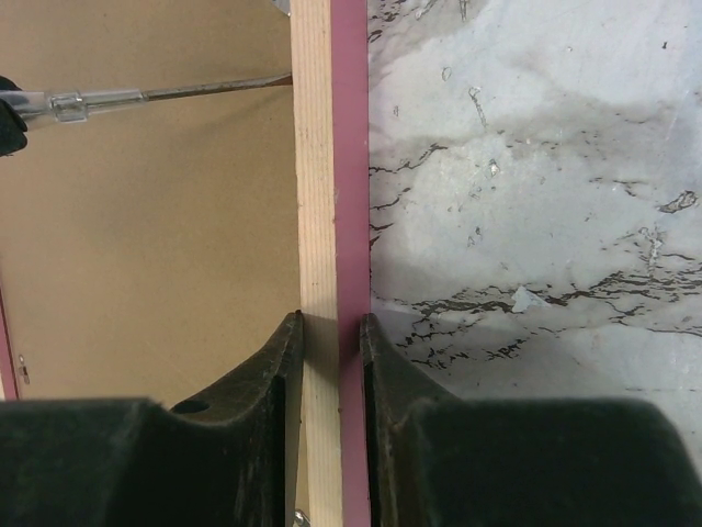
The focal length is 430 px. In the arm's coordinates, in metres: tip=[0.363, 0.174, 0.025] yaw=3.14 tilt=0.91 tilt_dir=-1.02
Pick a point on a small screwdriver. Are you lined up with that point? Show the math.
Small screwdriver: pixel (40, 109)
Going straight down, the gripper lands at: (337, 323)
Gap right in the image: about -0.045 m
Gap up in the image: about 0.067 m
Image right, in the arm's axes = (cos(yaw), sin(yaw)) = (cos(3.14), sin(3.14)) = (-1.000, 0.002)
Image up, in the arm's axes = (-sin(yaw), cos(yaw)) = (-0.002, -1.000)
Move = gap right * image right + gap up * image up = -0.045 * (-1.000, 0.002) + 0.067 * (-0.002, -1.000) = (0.045, -0.067) m
Goal = tip + move = (0.363, 0.174) + (0.045, -0.067) = (0.408, 0.107) m
Length of the move = sqrt(0.045^2 + (-0.067)^2) = 0.081 m
Lined up (within 0.02 m)? 0.081 >= 0.02, so no
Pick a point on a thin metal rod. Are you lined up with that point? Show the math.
Thin metal rod: pixel (283, 79)
Going straight down, the gripper lands at: (337, 323)
Gap right in the image: about -0.019 m
Gap up in the image: about 0.084 m
Image right, in the arm's axes = (cos(yaw), sin(yaw)) = (cos(3.14), sin(3.14)) = (-1.000, 0.002)
Image up, in the arm's axes = (-sin(yaw), cos(yaw)) = (-0.002, -1.000)
Move = gap right * image right + gap up * image up = -0.019 * (-1.000, 0.002) + 0.084 * (-0.002, -1.000) = (0.019, -0.084) m
Goal = tip + move = (0.363, 0.174) + (0.019, -0.084) = (0.382, 0.090) m
Length of the move = sqrt(0.019^2 + (-0.084)^2) = 0.086 m
Lined up (within 0.02 m)? 0.086 >= 0.02, so no
